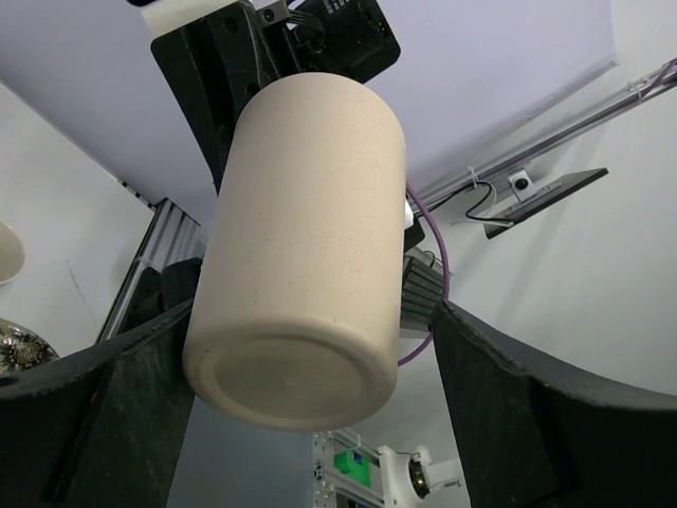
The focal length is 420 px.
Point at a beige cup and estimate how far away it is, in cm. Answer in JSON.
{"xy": [290, 349], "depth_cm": 10.5}
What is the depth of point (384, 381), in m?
0.114
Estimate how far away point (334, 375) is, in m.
0.113
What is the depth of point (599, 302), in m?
1.305
